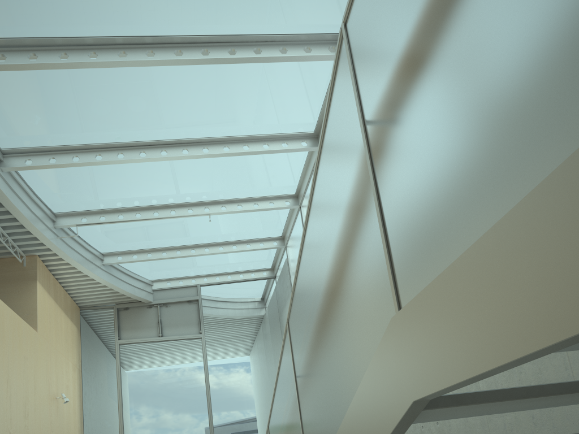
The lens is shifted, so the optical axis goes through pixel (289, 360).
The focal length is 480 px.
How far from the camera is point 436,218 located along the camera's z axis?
109 cm

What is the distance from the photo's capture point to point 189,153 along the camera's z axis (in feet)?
22.9

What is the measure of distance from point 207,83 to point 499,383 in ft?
16.8

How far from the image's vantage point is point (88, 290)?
10.3 meters

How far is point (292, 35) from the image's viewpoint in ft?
18.2

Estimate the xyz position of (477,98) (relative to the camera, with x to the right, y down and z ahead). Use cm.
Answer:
(35, -50, 91)

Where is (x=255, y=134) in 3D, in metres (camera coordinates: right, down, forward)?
(-0.50, -3.36, 7.11)

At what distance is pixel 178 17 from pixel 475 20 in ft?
17.5

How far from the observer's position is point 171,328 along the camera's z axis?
456 inches

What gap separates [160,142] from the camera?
22.5 feet

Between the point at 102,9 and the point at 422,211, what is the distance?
17.4 feet

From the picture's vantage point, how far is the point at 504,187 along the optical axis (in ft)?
2.79

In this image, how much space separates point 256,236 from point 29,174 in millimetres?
4550

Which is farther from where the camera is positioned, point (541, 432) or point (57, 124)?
point (57, 124)

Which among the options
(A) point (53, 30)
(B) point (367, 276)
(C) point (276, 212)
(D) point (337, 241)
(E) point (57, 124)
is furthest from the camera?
(C) point (276, 212)

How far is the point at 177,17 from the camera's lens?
199 inches

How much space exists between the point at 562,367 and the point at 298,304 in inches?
63.7

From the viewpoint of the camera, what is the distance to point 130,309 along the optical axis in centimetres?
1153

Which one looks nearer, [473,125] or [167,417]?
[473,125]

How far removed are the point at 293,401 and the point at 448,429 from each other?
6.19ft

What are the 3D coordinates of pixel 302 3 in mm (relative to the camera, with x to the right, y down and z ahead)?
(143, -3849, 5167)

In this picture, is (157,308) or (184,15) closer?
(184,15)

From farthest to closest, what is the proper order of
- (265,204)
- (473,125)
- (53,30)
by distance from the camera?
(265,204), (53,30), (473,125)
